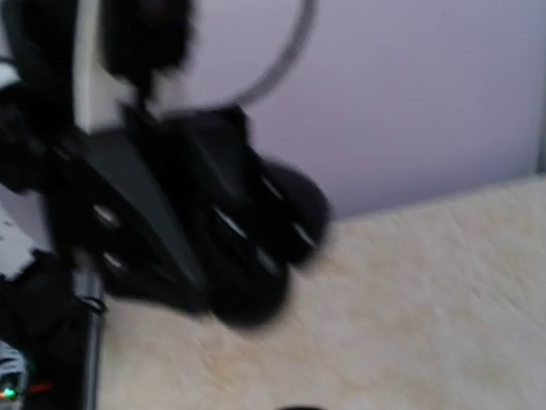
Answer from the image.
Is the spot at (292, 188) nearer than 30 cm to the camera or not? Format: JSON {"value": true}
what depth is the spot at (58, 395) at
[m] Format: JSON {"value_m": 0.548}
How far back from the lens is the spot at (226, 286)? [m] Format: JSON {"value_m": 0.161}
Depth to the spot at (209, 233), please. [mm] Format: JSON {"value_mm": 174}
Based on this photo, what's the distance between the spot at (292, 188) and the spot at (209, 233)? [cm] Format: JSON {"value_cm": 3.2}
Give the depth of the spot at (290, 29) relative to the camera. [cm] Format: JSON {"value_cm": 68.0}
